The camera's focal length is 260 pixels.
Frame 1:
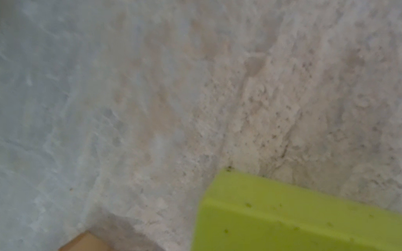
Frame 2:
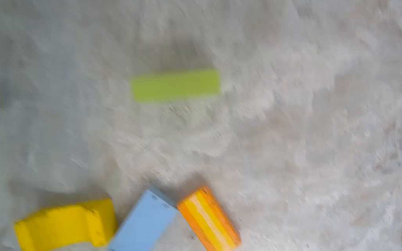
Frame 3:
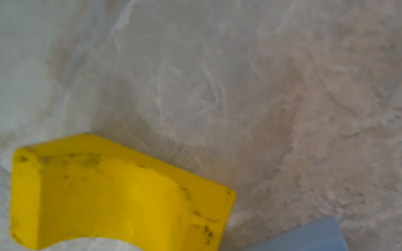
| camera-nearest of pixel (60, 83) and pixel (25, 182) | pixel (25, 182) |
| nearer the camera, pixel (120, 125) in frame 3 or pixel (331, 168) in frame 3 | pixel (331, 168) in frame 3 |
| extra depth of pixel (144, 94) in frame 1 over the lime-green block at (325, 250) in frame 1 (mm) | 38 |
